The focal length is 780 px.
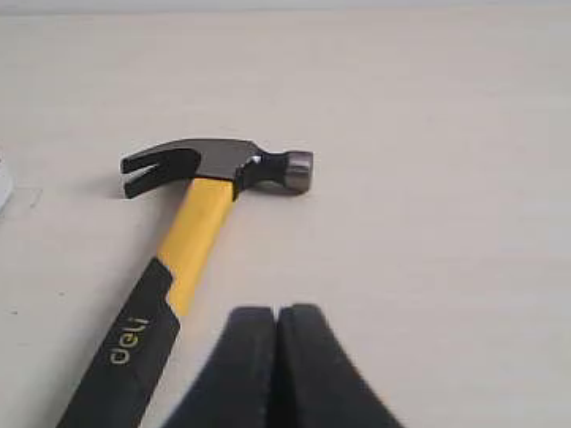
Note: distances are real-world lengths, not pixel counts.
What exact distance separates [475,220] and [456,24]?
265 millimetres

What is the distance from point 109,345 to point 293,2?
0.432 m

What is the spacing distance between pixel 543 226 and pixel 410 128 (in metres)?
0.119

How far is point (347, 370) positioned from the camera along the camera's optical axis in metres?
0.098

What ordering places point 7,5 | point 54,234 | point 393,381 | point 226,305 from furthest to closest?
point 7,5, point 54,234, point 226,305, point 393,381

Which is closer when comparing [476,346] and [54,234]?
[476,346]

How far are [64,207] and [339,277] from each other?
0.170 metres

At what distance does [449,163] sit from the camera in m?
0.488

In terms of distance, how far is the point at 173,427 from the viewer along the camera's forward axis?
0.274ft

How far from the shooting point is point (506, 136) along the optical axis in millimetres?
512

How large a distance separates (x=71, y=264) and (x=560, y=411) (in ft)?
0.817

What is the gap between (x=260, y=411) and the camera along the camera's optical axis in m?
0.088

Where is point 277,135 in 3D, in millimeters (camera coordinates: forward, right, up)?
(517, -5, 53)

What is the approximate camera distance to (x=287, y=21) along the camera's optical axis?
0.659m

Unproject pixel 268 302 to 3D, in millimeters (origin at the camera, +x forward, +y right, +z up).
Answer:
(394, -9, -44)

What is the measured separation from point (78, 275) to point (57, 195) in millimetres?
76

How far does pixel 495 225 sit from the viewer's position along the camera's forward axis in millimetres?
441

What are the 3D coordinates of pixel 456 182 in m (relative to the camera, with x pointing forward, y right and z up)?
(0.472, 0.103, 0.019)

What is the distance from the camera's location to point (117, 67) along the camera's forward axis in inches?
23.56

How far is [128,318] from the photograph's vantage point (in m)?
0.352

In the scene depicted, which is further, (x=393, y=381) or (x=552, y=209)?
(x=552, y=209)

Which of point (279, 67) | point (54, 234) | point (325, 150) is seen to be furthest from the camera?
point (279, 67)

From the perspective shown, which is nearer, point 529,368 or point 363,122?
point 529,368
